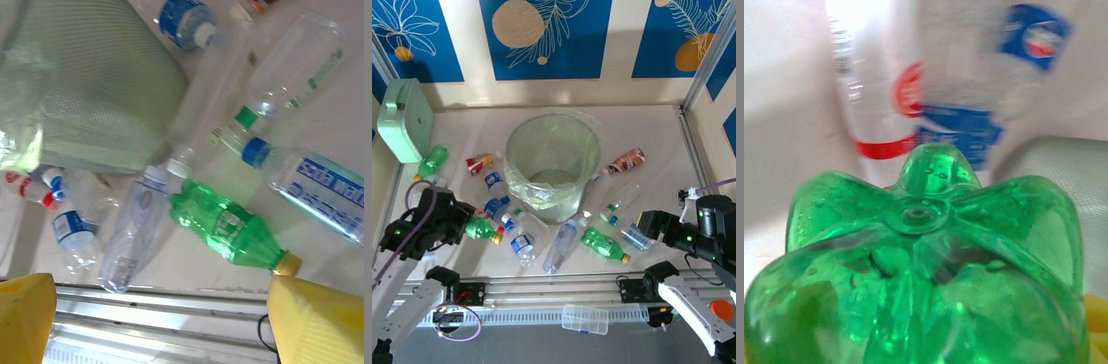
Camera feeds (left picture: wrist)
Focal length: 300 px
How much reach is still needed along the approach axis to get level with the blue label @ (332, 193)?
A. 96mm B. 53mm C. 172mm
C. 172mm
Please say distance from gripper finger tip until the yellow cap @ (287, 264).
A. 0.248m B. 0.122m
A. 0.248m
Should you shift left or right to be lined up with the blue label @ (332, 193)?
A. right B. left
A. right
